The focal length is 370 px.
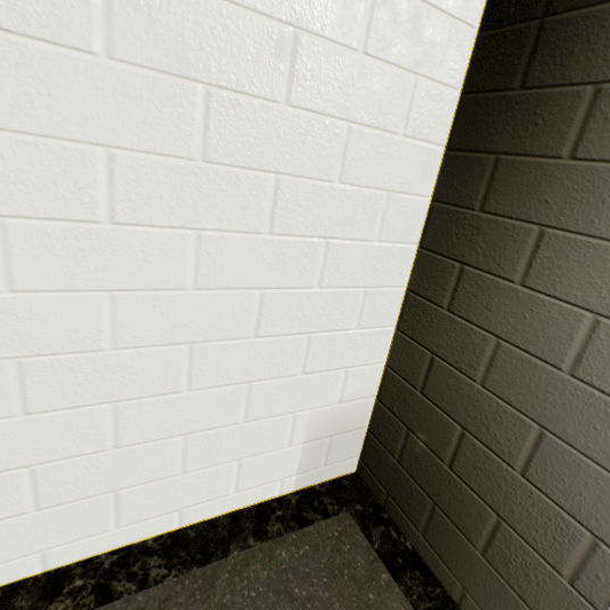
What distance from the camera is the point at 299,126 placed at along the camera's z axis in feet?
3.19

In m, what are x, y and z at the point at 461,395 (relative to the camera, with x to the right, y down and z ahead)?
(0.52, 0.30, 1.20)

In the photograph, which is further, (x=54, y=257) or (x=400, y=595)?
(x=400, y=595)

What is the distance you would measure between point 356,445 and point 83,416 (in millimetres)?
1104

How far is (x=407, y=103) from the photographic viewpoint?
1.09m

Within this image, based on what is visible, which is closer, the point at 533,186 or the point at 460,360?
the point at 533,186

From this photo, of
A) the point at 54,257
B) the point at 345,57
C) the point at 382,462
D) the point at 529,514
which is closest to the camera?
the point at 54,257

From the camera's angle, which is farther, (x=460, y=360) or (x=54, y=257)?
(x=460, y=360)

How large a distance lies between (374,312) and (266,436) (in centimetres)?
61

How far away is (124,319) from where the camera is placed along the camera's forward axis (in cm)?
96

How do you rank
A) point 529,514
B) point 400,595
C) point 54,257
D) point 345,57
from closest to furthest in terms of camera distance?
point 54,257 → point 345,57 → point 529,514 → point 400,595

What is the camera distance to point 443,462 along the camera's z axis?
4.19 feet

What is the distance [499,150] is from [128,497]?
1.56 meters

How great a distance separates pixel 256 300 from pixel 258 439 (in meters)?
0.56

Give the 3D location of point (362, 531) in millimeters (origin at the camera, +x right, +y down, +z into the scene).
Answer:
(229, 890, 1445)

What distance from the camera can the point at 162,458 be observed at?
1189 millimetres

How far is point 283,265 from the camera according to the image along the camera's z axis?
1115 mm

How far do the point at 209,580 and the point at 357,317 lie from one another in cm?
100

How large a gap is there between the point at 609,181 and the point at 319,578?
1.44 m

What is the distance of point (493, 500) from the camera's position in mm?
1115

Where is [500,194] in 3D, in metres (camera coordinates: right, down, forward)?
(0.57, -0.32, 1.06)

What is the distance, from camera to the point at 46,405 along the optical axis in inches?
37.6

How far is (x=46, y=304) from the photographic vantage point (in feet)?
2.83
